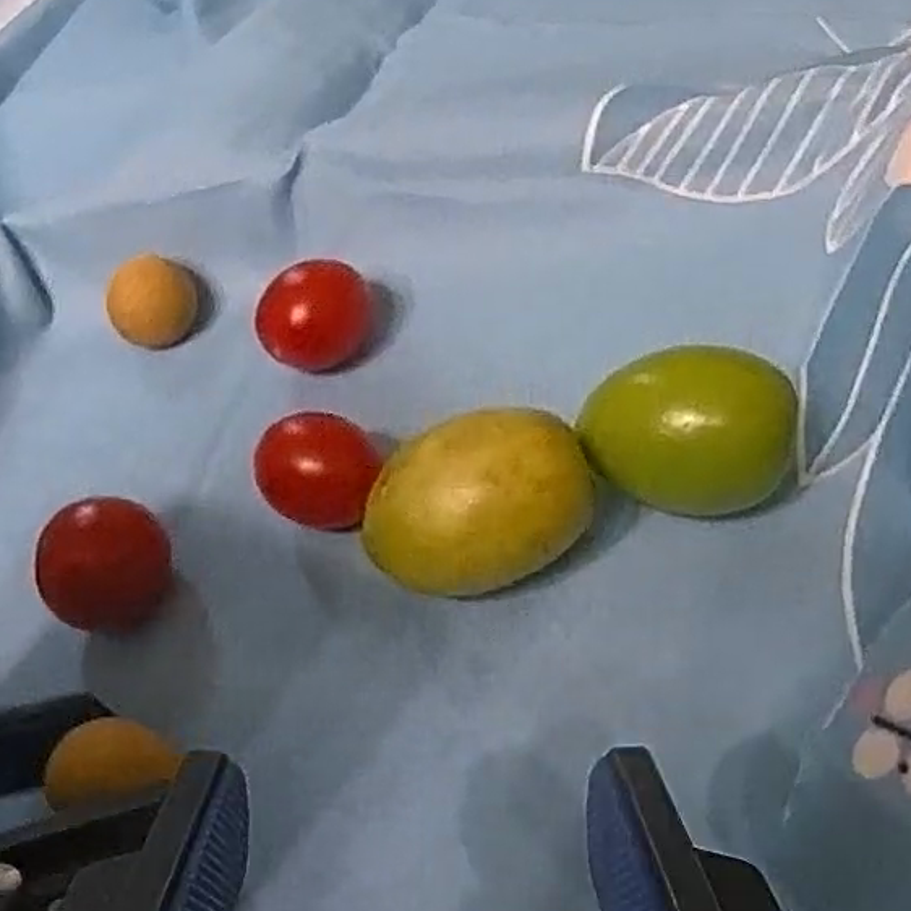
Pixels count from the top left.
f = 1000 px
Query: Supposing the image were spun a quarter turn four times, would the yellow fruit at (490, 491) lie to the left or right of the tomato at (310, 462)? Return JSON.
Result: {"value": "right"}
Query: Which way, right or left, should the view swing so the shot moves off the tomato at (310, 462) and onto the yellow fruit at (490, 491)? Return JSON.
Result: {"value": "right"}
